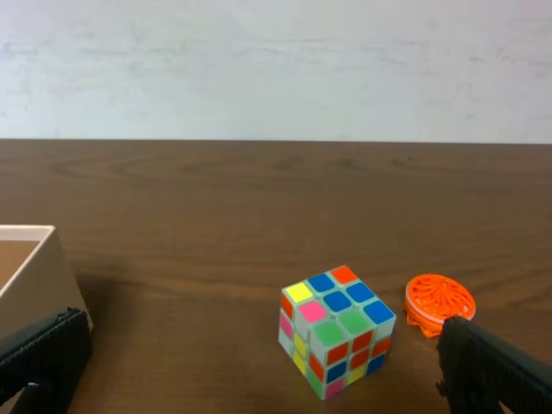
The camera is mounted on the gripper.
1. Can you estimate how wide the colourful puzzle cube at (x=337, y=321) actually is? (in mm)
Looks like 77 mm.
